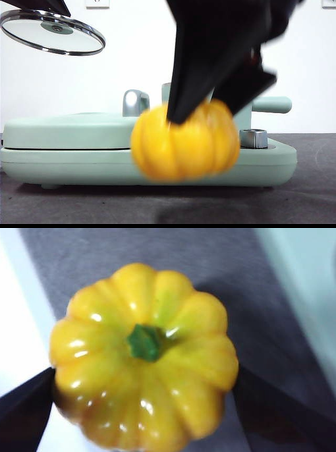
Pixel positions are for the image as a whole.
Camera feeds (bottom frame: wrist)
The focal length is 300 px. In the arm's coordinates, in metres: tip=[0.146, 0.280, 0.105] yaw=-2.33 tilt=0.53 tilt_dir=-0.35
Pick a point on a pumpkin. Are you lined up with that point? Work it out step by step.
Pumpkin: pixel (144, 357)
Going straight down, the gripper lands at: (145, 376)
Error right in the image ~ 0.004 m
Error up in the image ~ 0.009 m
Image right, in the arm's axes = (cos(yaw), sin(yaw)) = (cos(-2.33), sin(-2.33)) = (-0.688, -0.725)
Image up, in the arm's axes = (-sin(yaw), cos(yaw)) = (0.725, -0.688)
Move = error right * image right + error up * image up = 0.004 * (-0.688, -0.725) + 0.009 * (0.725, -0.688) = (0.004, -0.009) m
Target = tip + move = (0.146, 0.280) + (0.004, -0.009) = (0.150, 0.271) m
Distance to move = sqrt(0.004**2 + (-0.009)**2) = 0.010 m
Lined up (within 0.02 m)? 0.010 < 0.02, so yes
